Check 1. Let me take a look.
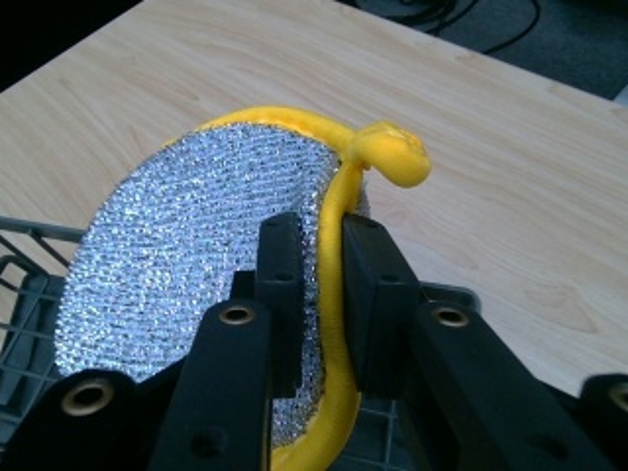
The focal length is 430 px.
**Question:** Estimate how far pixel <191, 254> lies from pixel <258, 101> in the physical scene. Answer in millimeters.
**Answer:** 279

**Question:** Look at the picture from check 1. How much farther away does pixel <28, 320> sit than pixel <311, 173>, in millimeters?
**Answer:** 115

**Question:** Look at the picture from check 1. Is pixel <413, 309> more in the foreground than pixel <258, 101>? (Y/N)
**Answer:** Y.

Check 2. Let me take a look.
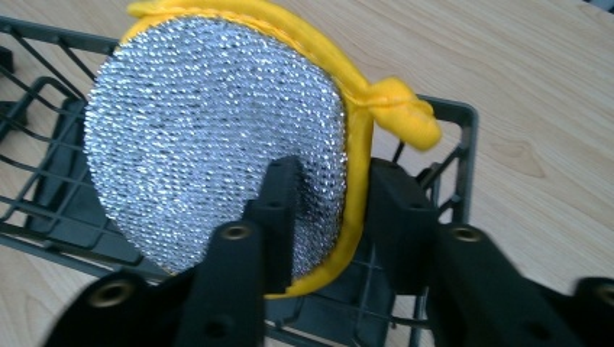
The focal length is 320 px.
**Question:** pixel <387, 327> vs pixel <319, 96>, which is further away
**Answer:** pixel <387, 327>

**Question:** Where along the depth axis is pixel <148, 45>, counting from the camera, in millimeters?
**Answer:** 91

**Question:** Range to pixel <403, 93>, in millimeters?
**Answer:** 79

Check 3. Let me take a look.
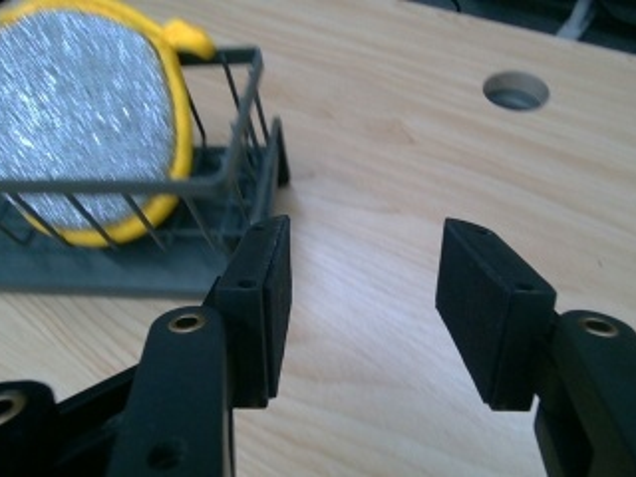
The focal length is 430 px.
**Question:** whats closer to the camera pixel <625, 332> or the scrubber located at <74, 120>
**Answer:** pixel <625, 332>

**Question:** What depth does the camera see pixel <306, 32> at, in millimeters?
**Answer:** 406

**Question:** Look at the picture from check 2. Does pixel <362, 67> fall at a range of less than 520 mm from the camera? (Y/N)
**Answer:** Y.

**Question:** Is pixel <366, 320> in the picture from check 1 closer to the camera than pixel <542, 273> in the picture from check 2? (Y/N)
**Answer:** Y.

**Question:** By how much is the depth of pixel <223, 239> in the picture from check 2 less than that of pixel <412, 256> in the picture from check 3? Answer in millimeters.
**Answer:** 194

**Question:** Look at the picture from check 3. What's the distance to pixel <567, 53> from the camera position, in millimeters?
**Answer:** 355

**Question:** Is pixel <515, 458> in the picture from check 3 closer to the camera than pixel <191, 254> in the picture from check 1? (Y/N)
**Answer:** N.

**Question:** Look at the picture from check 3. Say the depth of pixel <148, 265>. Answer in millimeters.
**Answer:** 259

